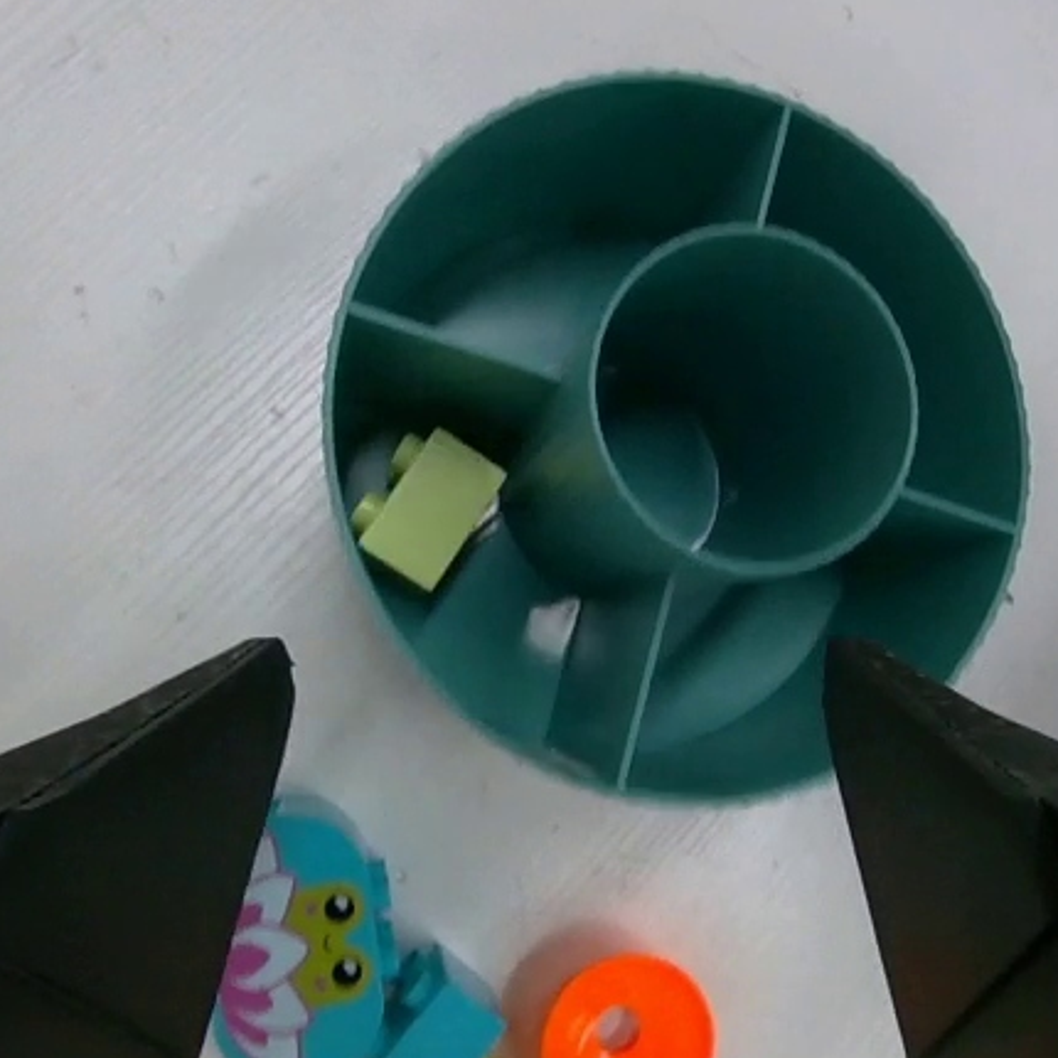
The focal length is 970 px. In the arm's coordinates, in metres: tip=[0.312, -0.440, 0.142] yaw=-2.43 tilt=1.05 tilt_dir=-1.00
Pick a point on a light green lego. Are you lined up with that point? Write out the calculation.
Light green lego: at (414, 530)
Where the gripper would land if lowered straight down: (473, 674)
Gap right in the picture ~ -0.017 m
Gap up in the picture ~ 0.031 m
Picture right, in the arm's axes = (cos(yaw), sin(yaw)) = (cos(-2.43), sin(-2.43)) = (-0.757, -0.653)
Picture up, in the arm's axes = (-sin(yaw), cos(yaw)) = (0.653, -0.757)
Move = gap right * picture right + gap up * picture up = -0.017 * (-0.757, -0.653) + 0.031 * (0.653, -0.757) = (0.033, -0.012) m
New position = tip + move = (0.312, -0.440) + (0.033, -0.012) = (0.345, -0.452) m
Distance to move = sqrt(0.033**2 + (-0.012)**2) = 0.035 m
Lined up (within 0.02 m)? 0.035 >= 0.02, so no
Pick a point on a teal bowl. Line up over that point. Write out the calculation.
Teal bowl: at (719, 522)
Where the gripper would land if lowered straight down: (473, 674)
Gap right in the picture ~ 0.068 m
Gap up in the picture ~ 0.040 m
Picture right, in the arm's axes = (cos(yaw), sin(yaw)) = (cos(-2.43), sin(-2.43)) = (-0.757, -0.653)
Picture up, in the arm's axes = (-sin(yaw), cos(yaw)) = (0.653, -0.757)
Move = gap right * picture right + gap up * picture up = 0.068 * (-0.757, -0.653) + 0.040 * (0.653, -0.757) = (-0.025, -0.075) m
New position = tip + move = (0.312, -0.440) + (-0.025, -0.075) = (0.287, -0.515) m
Distance to move = sqrt((-0.025)**2 + (-0.075)**2) = 0.079 m
Already lined up (within 0.02 m)? 0.079 >= 0.02, so no
